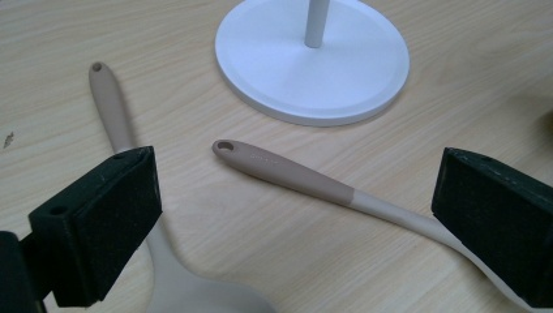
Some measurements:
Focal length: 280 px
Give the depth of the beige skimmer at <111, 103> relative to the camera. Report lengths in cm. Roughly 24.9 cm.
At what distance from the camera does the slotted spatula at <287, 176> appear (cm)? Roughly 22.4 cm.
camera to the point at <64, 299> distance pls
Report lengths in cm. Roughly 6.2 cm.
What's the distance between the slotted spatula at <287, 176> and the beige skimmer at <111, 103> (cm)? Roughly 16.9 cm.
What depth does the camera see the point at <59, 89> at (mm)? Roughly 270 mm.
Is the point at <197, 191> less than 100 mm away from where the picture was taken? No.
